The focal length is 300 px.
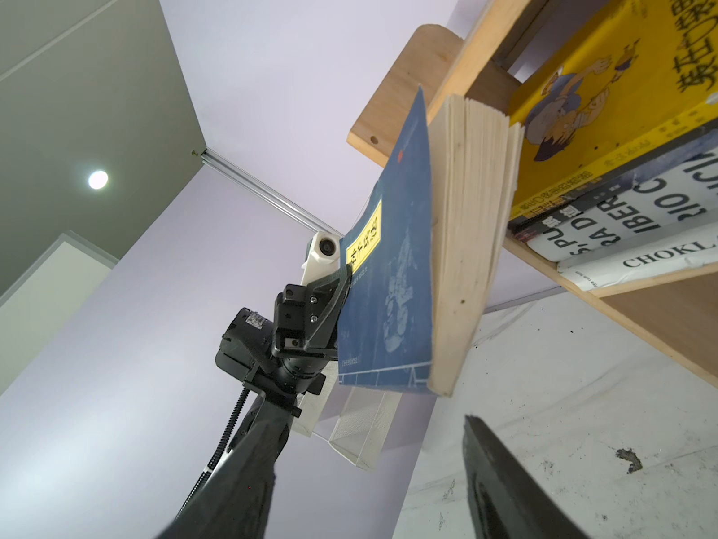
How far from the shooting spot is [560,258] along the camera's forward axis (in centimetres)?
27.3

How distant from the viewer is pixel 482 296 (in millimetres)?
112

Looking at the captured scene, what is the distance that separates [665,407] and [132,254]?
109.2cm

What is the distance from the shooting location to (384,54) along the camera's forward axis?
43.1 centimetres

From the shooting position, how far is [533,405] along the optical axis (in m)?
0.553

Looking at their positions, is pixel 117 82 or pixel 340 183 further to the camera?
pixel 117 82

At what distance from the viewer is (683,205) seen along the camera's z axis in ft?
0.617

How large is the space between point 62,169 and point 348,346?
2.212 meters

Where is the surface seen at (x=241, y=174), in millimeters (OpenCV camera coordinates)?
(-355, -271, 922)

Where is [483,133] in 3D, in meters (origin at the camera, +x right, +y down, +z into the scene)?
(0.056, -0.057, 0.133)

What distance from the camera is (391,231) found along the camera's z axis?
0.171 meters

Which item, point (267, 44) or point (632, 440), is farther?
point (267, 44)

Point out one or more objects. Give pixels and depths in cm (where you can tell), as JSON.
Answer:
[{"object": "yellow book", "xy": [615, 93], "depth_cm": 18.2}, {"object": "yellow label", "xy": [365, 238]}]

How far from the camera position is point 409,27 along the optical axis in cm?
38.7

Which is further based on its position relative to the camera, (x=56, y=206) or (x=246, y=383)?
(x=56, y=206)

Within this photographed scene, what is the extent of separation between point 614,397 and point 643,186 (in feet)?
1.232

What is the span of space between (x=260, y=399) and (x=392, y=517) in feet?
2.169

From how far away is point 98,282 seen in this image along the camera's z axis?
3.060 ft
